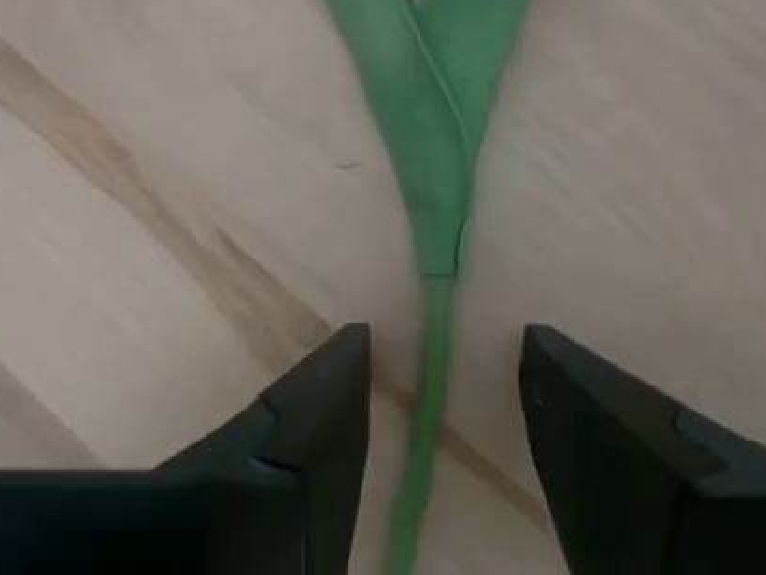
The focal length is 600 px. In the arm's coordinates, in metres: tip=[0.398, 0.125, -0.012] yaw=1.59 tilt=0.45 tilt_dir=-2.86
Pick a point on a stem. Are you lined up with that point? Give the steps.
Stem: pixel (438, 284)
Where the gripper would land: (451, 343)
Gap right in the image: about -0.002 m
Gap up in the image: about 0.011 m
Image right, in the arm's axes = (cos(yaw), sin(yaw)) = (cos(1.59), sin(1.59)) = (-0.019, 1.000)
Image up, in the arm's axes = (-sin(yaw), cos(yaw)) = (-1.000, -0.019)
Move = gap right * image right + gap up * image up = -0.002 * (-0.019, 1.000) + 0.011 * (-1.000, -0.019) = (-0.011, -0.002) m
Target = tip + move = (0.398, 0.125) + (-0.011, -0.002) = (0.387, 0.123) m
Distance to move = sqrt((-0.011)^2 + (-0.002)^2) = 0.011 m
Lined up (within 0.02 m)? 0.011 < 0.02, so yes
